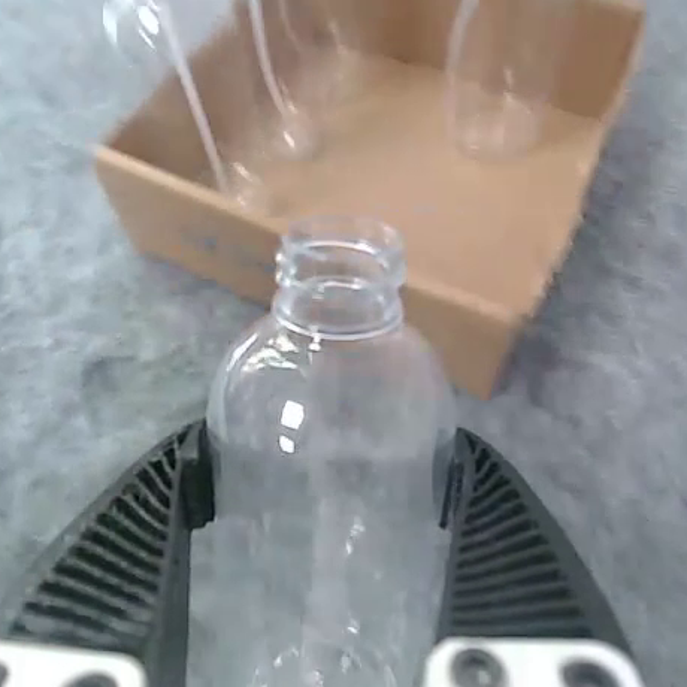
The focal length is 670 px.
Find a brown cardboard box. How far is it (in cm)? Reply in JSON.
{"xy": [486, 227], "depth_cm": 29.7}
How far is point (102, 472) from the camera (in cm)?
24.2
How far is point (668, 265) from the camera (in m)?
0.28
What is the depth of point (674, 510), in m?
0.22
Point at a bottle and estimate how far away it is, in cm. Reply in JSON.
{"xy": [330, 417], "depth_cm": 11.8}
